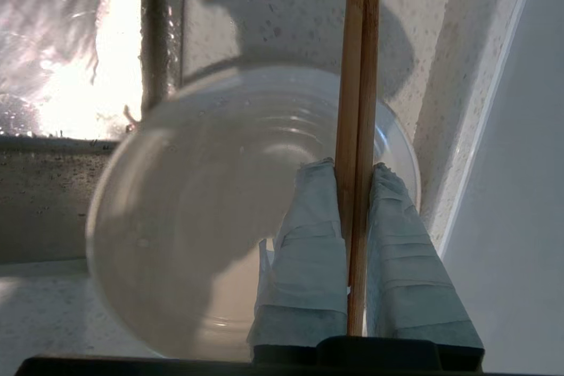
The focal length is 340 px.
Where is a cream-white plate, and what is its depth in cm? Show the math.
Pixel: (198, 213)
Edge pixels: (144, 342), (258, 68)
Size in the image = √((258 − 144)² + (342 − 68)²) = 297 px
Physical size ≈ 16.9 cm
Depth = focal length × physical size / size in the image = 340 × 16.9 / 297 = 19.3 cm
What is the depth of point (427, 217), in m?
0.26
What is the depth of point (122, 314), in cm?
18.8
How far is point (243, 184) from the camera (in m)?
0.22
